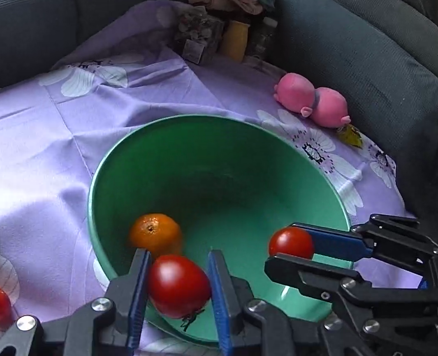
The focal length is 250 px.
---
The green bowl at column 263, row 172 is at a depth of 11.0 inches.
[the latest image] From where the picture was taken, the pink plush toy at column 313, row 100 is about 20.0 inches away.
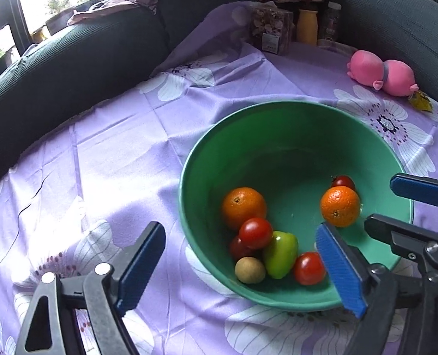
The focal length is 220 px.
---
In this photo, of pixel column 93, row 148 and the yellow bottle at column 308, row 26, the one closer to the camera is pixel column 93, row 148.
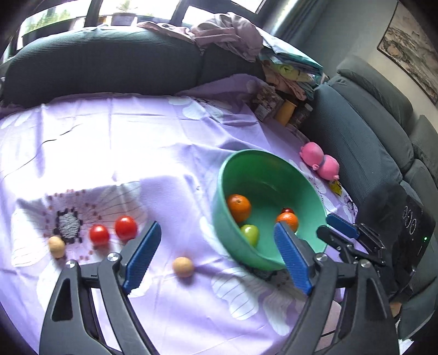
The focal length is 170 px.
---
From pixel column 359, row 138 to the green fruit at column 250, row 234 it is 28.8 inches.
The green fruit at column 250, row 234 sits 9.0 inches from the camera.
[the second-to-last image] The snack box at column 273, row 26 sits 16.6 inches from the camera.
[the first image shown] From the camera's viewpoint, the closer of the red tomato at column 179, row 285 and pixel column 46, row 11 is the red tomato at column 179, row 285.
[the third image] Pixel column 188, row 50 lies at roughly 16.9 inches from the camera.
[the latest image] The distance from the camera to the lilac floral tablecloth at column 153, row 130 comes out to 13.0 inches.
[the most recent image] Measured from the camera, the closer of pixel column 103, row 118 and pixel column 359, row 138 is pixel column 103, row 118.
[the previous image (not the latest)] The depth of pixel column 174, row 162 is 11.1 inches.
